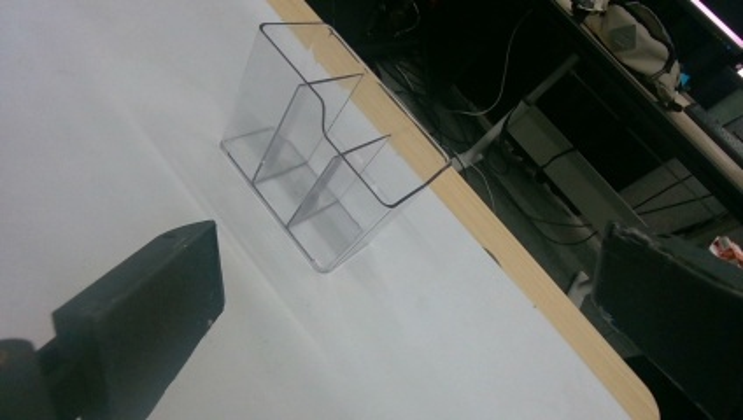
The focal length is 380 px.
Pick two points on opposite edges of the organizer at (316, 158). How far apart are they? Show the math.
True size ≈ 11.4 cm
Edges: (253, 188), (375, 78)
Apparent size = √((375 - 253)² + (188 - 78)²) = 164 px
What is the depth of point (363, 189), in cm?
20.9
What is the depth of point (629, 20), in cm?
92.6
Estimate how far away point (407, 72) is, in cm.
197.9
